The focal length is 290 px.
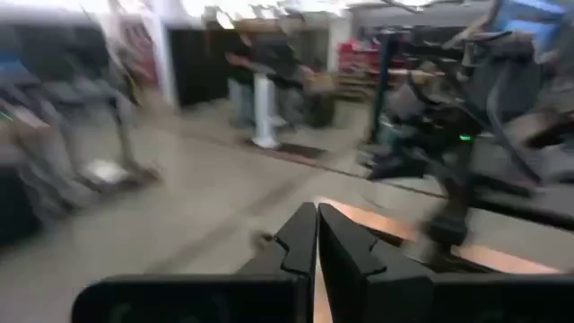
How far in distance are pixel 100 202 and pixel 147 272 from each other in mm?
1220

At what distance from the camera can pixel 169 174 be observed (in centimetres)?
322.7

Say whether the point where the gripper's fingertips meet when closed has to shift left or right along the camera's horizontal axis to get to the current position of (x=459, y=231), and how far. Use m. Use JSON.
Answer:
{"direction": "right", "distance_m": 0.363}

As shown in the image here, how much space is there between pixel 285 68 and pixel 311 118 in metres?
0.909

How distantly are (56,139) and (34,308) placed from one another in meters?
1.906

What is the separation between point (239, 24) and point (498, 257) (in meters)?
4.844

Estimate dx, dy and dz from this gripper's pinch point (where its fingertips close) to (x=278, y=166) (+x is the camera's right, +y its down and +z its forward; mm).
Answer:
(-140, 6, 3304)

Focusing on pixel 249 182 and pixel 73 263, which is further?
pixel 249 182

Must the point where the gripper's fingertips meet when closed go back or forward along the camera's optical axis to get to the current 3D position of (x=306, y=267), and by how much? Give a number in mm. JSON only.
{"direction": "back", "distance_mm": 49}

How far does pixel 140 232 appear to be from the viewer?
225.2 centimetres

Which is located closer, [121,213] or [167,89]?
[121,213]

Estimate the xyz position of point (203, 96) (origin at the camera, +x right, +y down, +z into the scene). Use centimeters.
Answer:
(-164.8, -129.4, 553.5)

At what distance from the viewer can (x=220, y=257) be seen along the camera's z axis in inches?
79.05

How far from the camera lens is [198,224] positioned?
2356 mm

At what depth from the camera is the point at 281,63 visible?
13.263 feet

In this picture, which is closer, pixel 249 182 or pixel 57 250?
pixel 57 250

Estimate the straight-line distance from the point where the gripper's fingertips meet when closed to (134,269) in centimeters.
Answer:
216.9

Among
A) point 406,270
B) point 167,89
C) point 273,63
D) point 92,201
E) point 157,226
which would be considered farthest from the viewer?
point 167,89

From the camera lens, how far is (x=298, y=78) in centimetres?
420.2

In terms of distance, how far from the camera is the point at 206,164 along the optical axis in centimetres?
347.2

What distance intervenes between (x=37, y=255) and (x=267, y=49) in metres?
3.262

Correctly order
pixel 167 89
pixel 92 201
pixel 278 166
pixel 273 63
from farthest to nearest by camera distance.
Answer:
pixel 167 89 > pixel 273 63 > pixel 278 166 > pixel 92 201

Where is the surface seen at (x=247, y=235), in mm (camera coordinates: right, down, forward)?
(-326, 547, 2233)

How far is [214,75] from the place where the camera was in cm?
548.4

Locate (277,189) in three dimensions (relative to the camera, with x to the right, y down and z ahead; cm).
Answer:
(-11.9, 25.3, 289.7)

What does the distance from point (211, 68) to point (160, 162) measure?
259.7cm

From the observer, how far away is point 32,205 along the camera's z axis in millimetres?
2170
